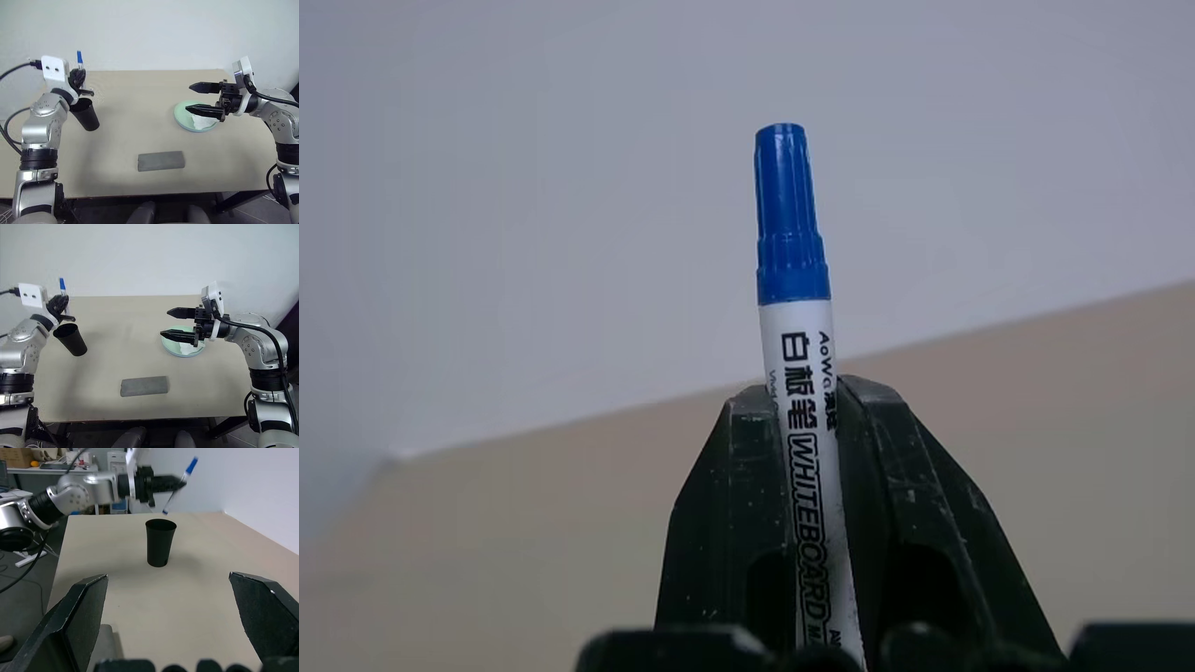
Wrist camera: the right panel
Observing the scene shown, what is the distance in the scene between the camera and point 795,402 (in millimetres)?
91

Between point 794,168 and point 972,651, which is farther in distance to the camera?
point 794,168

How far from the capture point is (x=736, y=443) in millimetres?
74

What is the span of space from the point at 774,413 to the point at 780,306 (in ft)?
0.062

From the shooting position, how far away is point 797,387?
0.091 metres

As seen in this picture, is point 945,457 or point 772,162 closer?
point 945,457

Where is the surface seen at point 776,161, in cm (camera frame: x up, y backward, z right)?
(3.0, -9.4, 0.5)

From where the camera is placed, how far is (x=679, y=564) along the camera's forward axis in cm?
6.1

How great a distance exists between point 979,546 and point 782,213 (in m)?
0.058

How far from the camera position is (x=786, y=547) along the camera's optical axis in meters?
0.061

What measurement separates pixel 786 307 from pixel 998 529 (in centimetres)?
4.5

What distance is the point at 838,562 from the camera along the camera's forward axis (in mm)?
89

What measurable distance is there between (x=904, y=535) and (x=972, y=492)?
1.2 cm

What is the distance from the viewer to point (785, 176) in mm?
93

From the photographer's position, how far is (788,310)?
91 mm

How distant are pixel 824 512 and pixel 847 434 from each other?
0.015 metres

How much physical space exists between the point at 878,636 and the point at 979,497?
2.1 cm

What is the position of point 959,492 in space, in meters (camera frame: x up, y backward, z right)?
(-0.019, -0.066, 0.025)

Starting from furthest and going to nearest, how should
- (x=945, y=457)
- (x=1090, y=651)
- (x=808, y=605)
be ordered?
(x=808, y=605)
(x=945, y=457)
(x=1090, y=651)

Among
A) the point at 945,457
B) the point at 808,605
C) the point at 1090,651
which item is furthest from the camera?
the point at 808,605

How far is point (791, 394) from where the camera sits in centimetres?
9.1

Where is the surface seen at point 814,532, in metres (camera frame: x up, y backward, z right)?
(-0.032, -0.091, 0.011)

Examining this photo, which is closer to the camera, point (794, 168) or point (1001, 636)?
point (1001, 636)
